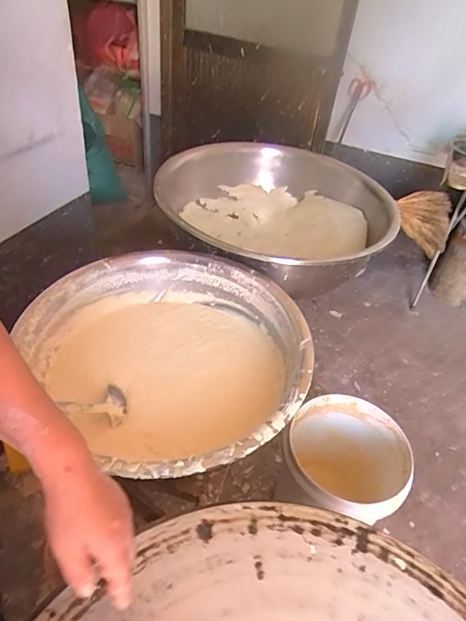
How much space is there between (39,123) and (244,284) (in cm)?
82.4

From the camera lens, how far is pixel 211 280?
1.035 meters

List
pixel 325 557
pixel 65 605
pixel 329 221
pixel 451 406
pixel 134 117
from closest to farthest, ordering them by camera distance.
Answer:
pixel 65 605
pixel 325 557
pixel 329 221
pixel 451 406
pixel 134 117

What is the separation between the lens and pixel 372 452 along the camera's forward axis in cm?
125.1

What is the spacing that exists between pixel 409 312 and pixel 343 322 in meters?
0.345

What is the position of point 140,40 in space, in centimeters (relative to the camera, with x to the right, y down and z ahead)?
(-48.7, -142.8, 226.3)

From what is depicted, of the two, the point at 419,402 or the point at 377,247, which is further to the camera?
the point at 419,402

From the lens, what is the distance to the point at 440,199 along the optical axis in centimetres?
186.6

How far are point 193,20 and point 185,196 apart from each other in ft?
3.802

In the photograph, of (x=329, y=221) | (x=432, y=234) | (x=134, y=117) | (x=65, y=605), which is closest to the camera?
(x=65, y=605)

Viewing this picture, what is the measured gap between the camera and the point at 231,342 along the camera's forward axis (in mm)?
988

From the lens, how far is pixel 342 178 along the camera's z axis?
141.8 centimetres

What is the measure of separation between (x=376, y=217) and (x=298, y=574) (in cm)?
113.8

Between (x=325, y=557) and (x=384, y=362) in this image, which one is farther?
(x=384, y=362)

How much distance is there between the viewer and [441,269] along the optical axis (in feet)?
6.868

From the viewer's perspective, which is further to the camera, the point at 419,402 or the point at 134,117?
the point at 134,117

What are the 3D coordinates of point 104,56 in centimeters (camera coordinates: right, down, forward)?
(-70.0, -138.2, 232.5)

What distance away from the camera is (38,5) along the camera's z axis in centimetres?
111.4

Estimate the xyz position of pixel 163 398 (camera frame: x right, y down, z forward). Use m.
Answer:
(-0.144, 0.183, 0.887)

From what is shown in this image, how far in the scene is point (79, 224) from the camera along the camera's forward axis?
5.324 ft

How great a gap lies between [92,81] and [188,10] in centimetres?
74.8

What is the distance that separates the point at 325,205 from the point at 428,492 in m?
1.002

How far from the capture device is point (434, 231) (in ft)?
6.394
